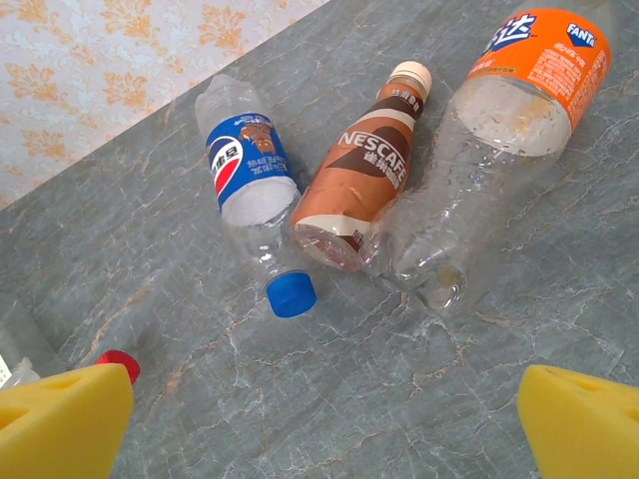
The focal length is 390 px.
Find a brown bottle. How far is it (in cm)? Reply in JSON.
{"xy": [364, 175], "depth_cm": 23.8}
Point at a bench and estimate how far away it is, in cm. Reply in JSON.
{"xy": [349, 389], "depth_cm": 24.5}
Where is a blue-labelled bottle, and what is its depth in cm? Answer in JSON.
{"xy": [250, 170], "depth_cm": 28.8}
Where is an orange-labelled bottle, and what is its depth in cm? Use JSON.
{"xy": [499, 130], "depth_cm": 20.3}
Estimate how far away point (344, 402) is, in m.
0.243
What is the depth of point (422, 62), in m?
0.331
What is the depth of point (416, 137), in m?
0.302
